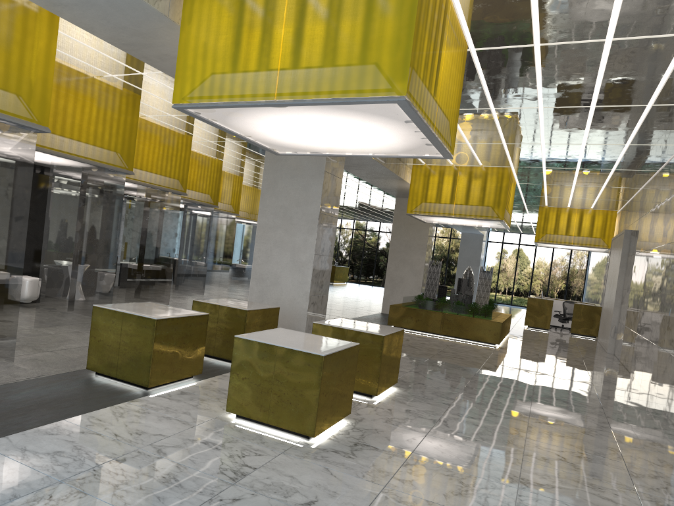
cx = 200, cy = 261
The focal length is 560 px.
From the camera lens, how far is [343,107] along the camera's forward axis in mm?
6633

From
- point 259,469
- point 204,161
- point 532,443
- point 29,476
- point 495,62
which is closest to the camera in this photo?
point 29,476

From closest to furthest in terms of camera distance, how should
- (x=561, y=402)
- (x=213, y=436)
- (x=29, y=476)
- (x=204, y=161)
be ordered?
(x=29, y=476), (x=213, y=436), (x=561, y=402), (x=204, y=161)

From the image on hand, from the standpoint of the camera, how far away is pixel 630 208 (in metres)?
21.7

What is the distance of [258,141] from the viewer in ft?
31.2

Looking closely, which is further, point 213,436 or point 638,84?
point 638,84

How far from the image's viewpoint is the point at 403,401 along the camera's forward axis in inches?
387

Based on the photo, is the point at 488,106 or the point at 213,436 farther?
the point at 488,106

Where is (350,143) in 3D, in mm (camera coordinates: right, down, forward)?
(2343, -1830, 8751)

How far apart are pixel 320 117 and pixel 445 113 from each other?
202cm

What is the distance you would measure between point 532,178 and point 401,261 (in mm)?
7046

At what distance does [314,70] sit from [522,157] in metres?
13.0

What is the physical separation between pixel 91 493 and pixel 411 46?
5.52m

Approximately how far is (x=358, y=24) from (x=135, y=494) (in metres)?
5.46

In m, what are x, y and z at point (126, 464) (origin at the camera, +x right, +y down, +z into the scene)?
(-0.78, 2.10, 5.82)

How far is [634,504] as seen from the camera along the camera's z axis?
635 cm

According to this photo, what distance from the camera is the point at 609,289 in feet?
75.3

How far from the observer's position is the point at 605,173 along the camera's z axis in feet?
57.2

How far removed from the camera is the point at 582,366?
650 inches

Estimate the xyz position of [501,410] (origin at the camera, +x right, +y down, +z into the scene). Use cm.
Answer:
(537, 265, 1005)

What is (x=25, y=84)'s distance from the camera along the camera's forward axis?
8.80 m

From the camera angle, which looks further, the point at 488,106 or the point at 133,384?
the point at 488,106

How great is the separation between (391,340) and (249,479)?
517cm
